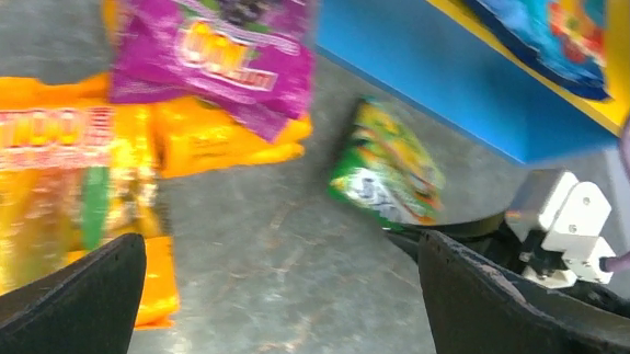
To centre the orange bag located at 41,153 in view, should the wrist camera pan left or right?
left
To get rid of the orange bag located at 41,153 with a single half-width crop, which side should I cut away, right or left?
left
